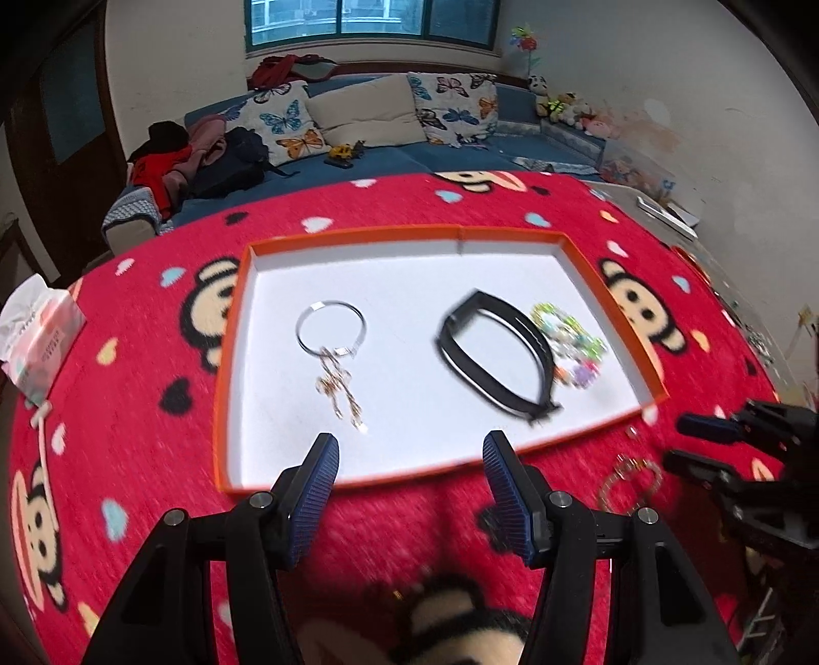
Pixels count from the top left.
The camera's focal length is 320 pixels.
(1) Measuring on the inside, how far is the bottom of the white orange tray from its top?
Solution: approx. 27mm
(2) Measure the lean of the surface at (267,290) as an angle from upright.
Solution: approx. 87°
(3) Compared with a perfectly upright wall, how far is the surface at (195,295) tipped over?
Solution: approx. 90°
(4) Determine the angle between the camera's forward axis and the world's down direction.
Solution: approx. 39°
